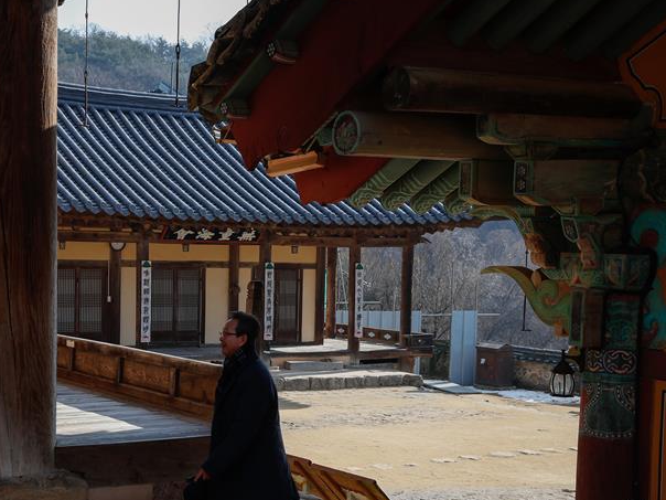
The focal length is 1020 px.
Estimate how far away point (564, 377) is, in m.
6.781
